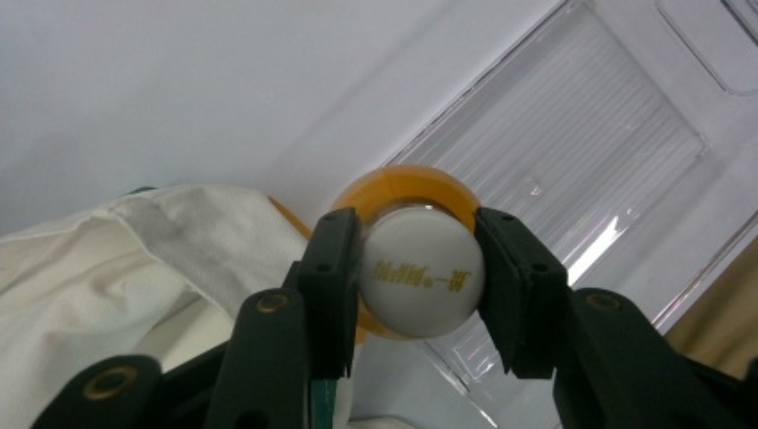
The real width of the white cap is roughly 3 cm.
The white cap has a depth from the camera of 9 cm.
